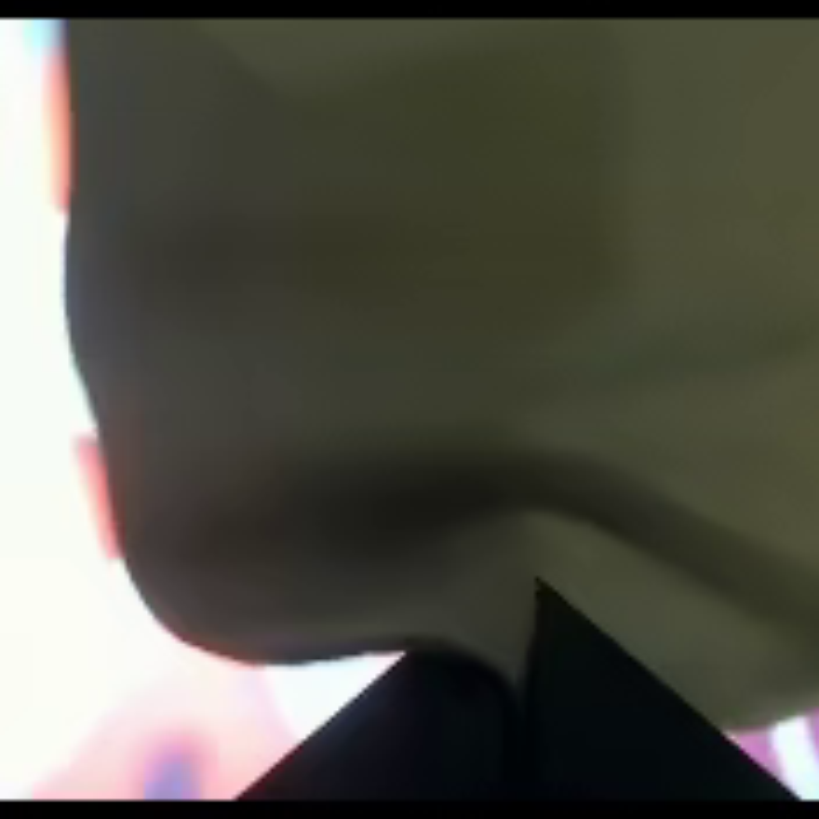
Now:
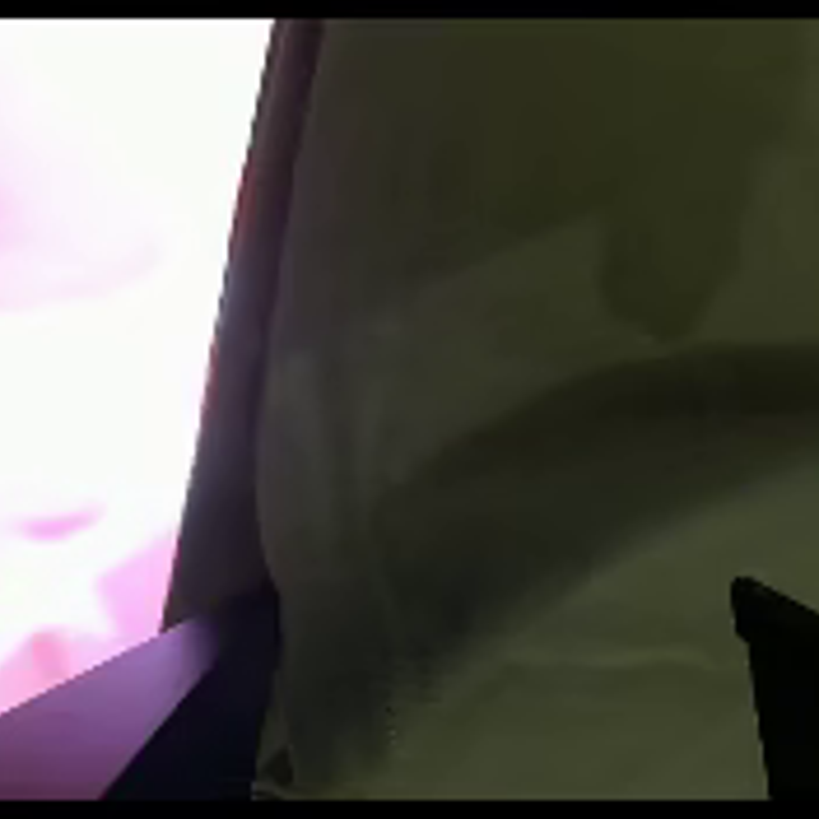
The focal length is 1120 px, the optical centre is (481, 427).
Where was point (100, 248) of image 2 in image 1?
out of view
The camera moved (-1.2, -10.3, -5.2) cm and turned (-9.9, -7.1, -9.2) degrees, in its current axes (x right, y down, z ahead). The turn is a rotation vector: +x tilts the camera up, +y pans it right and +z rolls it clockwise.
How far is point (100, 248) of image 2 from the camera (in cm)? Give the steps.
Same point in image 1: out of view, so can't triangulate
Estimated depth ≈ 16.0 cm
